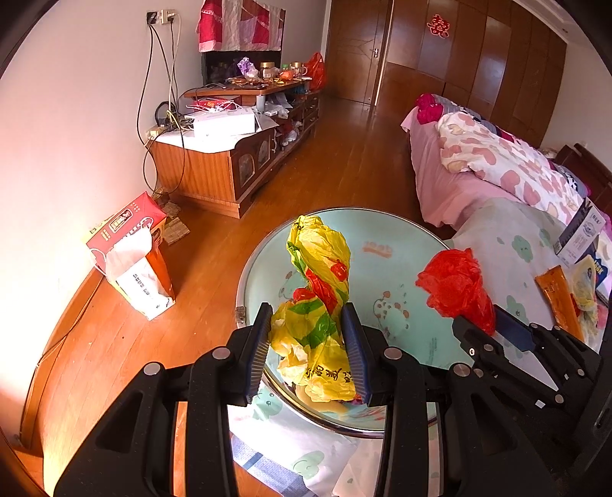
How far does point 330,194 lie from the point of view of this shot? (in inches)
Roughly 50.6 in.

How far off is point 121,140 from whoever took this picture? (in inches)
26.6 in.

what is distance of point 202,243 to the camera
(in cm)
Approximately 96.4 cm.

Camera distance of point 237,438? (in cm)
About 26.4 cm.

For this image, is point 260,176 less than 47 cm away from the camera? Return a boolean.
false

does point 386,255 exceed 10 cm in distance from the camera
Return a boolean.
true

